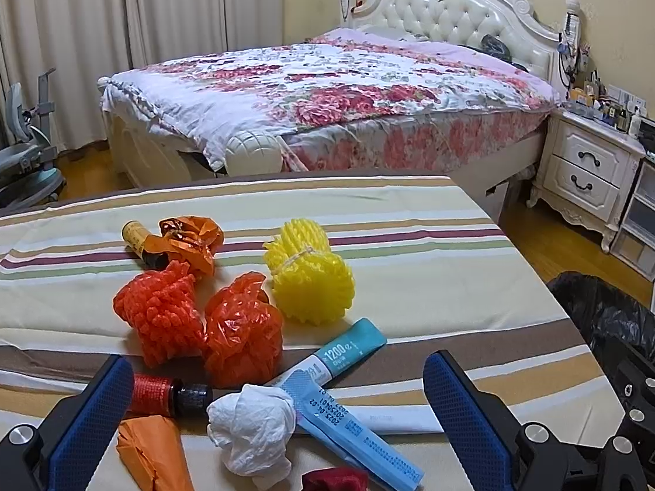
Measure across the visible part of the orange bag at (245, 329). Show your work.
Actual size ~ 4.1 cm
Endpoints: (206, 330), (281, 329)
Size in the image = sqrt((281 - 206)**2 + (330 - 329)**2) = 75 px
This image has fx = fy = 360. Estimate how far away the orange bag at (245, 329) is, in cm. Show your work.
Distance from the camera = focal length * actual size / size in the image = 360 * 4.1 / 75 = 19.7 cm
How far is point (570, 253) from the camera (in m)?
1.22
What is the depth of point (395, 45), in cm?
177.3
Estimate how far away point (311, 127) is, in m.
0.63
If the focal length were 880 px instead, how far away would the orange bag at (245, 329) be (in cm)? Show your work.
Distance from the camera = focal length * actual size / size in the image = 880 * 4.1 / 75 = 48.1 cm
